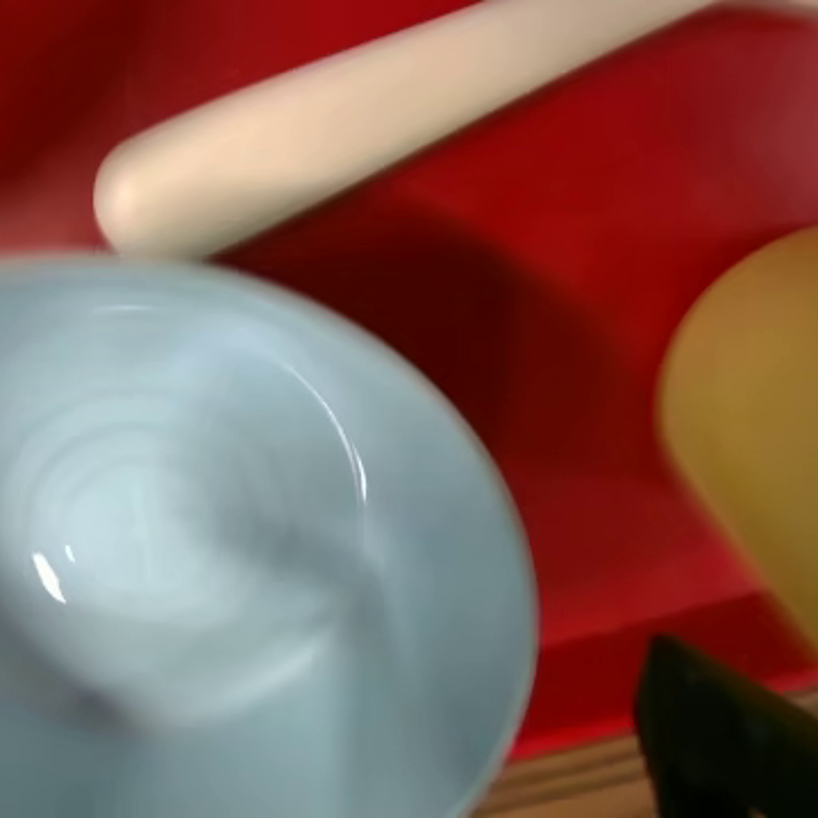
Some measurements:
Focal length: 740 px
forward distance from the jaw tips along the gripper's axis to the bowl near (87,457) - 2 inches.
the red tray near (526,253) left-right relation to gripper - Right.
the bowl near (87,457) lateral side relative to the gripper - Left.
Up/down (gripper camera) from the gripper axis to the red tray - Up.
